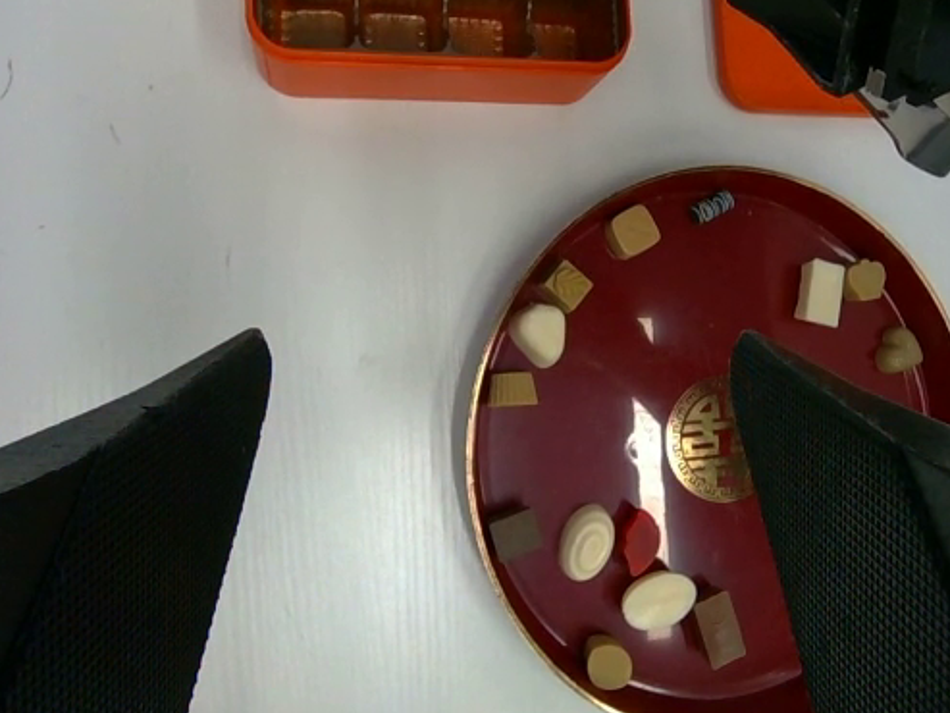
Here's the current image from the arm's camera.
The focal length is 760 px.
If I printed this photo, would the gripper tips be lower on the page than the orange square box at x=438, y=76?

Yes

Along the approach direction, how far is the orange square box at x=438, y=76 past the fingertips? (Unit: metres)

About 0.223 m

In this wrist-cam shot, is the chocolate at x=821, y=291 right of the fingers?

Yes

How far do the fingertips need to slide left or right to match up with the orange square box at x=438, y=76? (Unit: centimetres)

Left: 3.3 cm

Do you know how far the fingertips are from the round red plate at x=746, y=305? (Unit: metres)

About 0.316 m

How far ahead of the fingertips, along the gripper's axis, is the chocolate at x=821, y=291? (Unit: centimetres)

About 17.9 cm

